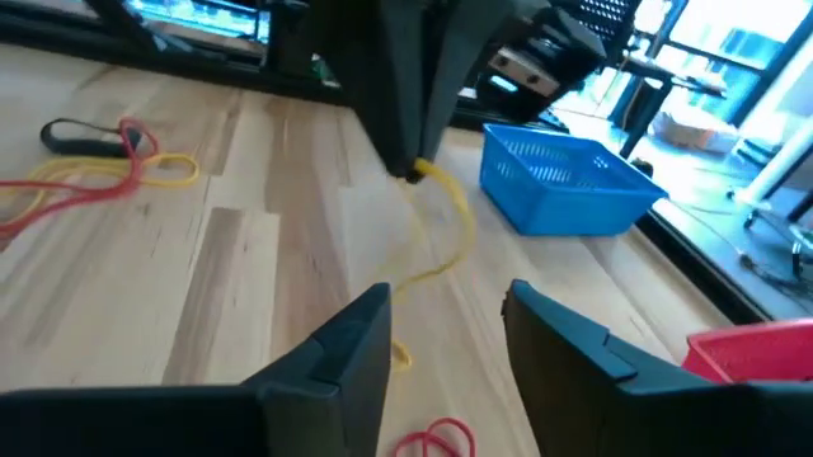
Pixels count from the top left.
[request] I need to line up with the blue basket located at 565,189. How far sideways? (Unit: cm) Return JSON. Positive means right.
[reply] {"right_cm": 10.8}
[request] sideways and vertical correction to aim the gripper at the red basket located at 764,351? (Unit: cm) Return JSON. Count right and down as positive.
[reply] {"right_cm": 20.1, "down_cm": 10.1}
[request] Would a 20cm advance of the TCP along its approach vector fall short of the red basket located at 764,351? Return JSON.
[reply] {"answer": false}
